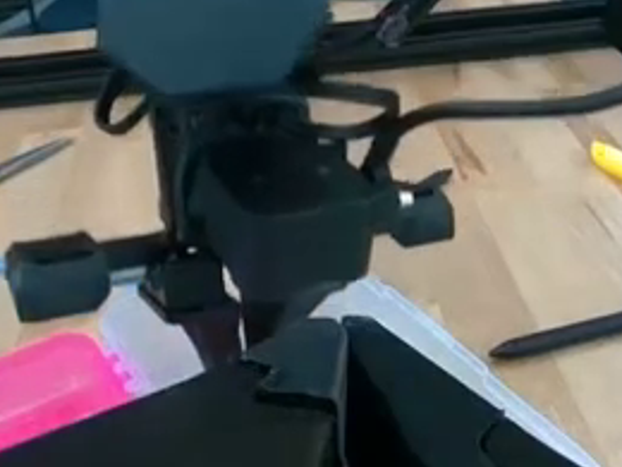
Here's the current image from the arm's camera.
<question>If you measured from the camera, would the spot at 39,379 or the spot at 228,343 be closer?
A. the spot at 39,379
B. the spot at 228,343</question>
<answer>B</answer>
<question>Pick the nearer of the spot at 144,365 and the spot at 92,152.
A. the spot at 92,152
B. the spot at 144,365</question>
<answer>B</answer>
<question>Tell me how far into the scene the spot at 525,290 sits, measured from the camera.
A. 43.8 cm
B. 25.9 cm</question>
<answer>A</answer>
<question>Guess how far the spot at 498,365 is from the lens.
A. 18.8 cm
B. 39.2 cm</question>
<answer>B</answer>
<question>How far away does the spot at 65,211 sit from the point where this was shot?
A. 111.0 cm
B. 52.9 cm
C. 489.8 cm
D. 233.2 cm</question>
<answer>B</answer>
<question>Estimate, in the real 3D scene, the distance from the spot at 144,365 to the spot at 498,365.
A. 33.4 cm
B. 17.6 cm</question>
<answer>B</answer>
